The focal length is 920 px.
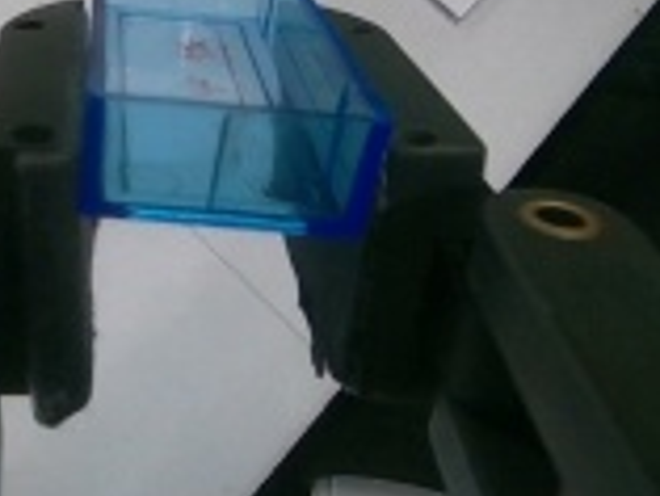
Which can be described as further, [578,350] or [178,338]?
[178,338]

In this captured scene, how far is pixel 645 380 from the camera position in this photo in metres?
0.070

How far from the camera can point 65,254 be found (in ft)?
0.281

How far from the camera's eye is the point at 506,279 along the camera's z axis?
0.267 feet

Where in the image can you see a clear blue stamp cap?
[224, 86]

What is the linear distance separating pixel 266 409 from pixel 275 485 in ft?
0.052

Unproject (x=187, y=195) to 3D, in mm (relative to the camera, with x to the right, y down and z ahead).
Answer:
(-15, -5, 92)

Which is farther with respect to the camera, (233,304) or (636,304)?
(233,304)

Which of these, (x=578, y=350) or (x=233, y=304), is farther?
(x=233, y=304)

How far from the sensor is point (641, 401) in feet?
0.222

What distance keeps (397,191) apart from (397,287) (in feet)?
0.035

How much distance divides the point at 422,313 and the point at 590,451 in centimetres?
3.3

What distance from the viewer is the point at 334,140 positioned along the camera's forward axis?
0.304 feet

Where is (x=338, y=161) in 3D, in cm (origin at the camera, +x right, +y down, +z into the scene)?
(0.0, -0.9, 9.3)

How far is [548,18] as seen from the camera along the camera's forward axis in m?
0.266

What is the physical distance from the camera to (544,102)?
254 millimetres

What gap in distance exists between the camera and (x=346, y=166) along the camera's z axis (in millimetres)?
93
